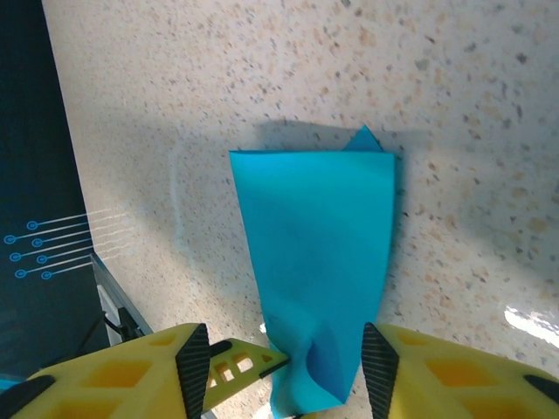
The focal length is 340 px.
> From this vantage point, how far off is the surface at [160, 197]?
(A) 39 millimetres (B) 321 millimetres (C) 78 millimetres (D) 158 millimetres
(B)
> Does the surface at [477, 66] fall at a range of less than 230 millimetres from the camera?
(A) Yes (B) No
(A)
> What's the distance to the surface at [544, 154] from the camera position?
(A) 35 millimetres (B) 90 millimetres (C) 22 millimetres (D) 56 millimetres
(B)
